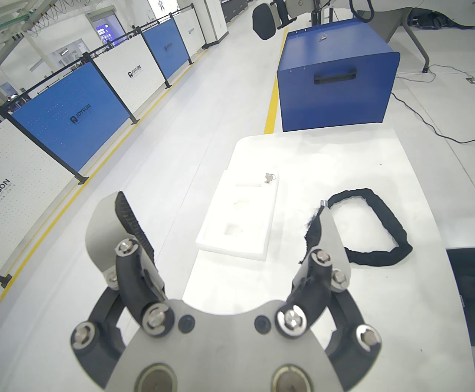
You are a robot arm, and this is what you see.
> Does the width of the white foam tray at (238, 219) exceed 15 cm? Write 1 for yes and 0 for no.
1
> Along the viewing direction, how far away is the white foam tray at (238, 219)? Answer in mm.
It's about 533 mm away.
